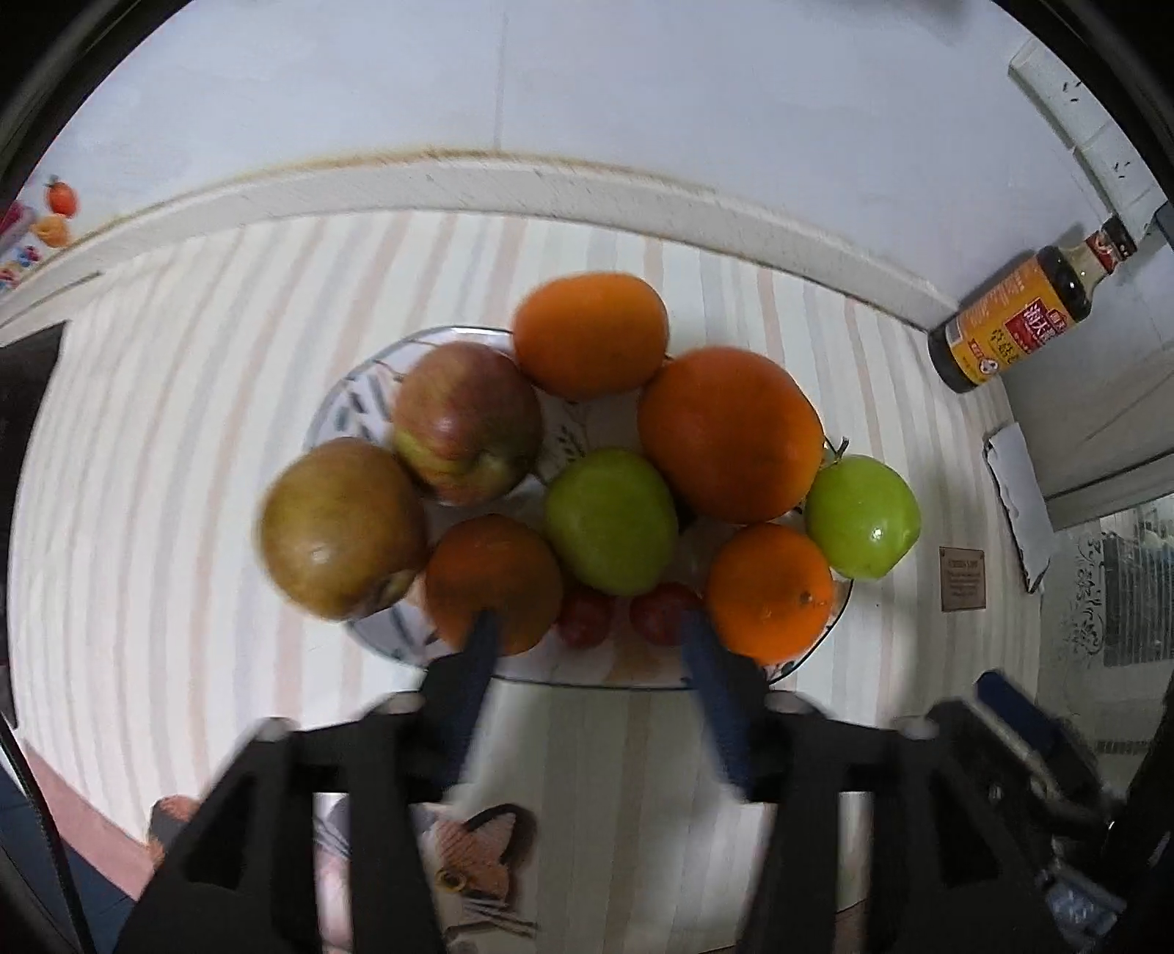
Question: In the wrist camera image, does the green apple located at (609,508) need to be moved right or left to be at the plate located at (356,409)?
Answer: left

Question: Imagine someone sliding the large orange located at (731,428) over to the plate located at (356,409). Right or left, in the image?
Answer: left

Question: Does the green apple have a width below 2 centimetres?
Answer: no

